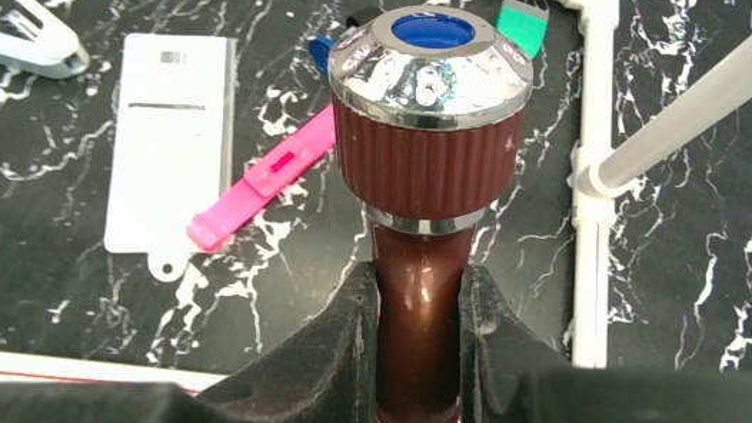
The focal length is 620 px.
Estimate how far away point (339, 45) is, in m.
0.111
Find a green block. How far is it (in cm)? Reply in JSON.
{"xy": [529, 20], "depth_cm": 53.7}
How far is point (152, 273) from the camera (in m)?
0.431
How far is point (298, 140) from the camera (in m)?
0.467
